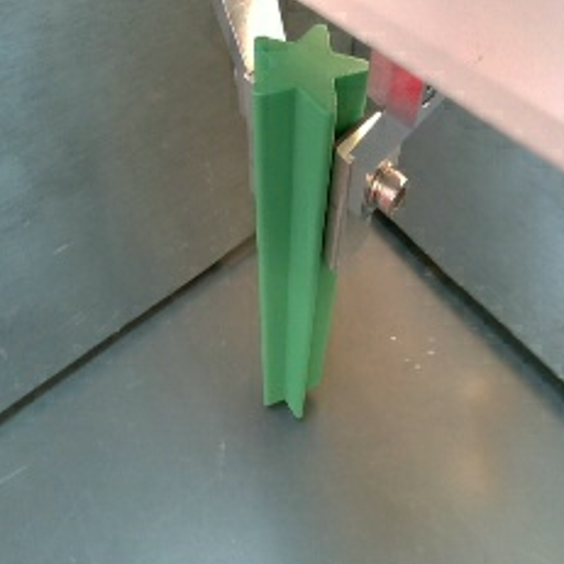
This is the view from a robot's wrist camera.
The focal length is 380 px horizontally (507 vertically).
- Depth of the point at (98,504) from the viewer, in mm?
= 204
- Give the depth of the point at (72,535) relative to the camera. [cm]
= 19.6
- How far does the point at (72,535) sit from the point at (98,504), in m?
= 0.016
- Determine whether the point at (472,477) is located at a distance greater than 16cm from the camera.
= yes
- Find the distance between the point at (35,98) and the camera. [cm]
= 22.5
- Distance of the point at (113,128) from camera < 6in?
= no
